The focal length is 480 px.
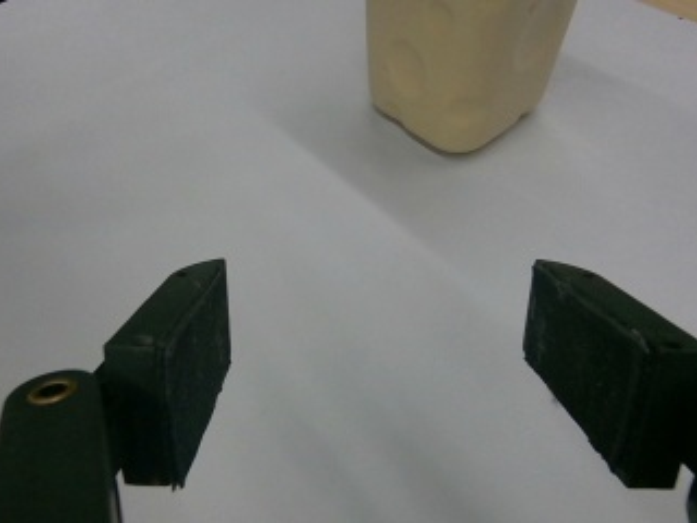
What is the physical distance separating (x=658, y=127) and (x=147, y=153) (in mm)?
293

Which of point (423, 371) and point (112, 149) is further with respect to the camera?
point (112, 149)

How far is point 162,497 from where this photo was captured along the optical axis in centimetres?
17.5

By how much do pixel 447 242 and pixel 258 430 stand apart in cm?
12.1

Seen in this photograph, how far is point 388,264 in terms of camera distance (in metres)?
0.226

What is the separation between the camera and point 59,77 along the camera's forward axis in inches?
13.03

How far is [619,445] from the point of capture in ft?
0.245

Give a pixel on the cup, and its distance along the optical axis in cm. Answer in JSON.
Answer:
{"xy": [465, 66], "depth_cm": 20.8}

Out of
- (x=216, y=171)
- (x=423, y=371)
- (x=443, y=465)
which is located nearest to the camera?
(x=443, y=465)

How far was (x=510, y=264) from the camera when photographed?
221 millimetres

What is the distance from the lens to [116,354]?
0.217 feet

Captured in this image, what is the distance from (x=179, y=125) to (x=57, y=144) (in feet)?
0.256

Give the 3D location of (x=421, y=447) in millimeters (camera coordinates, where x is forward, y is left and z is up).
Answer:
(179, -27, -70)

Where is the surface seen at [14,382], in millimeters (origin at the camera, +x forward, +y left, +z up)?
(204, 148, -53)

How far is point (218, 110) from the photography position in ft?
0.980

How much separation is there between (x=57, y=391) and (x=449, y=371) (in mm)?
156

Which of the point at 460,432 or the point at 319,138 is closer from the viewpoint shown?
the point at 460,432

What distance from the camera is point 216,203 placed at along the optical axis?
0.254 meters
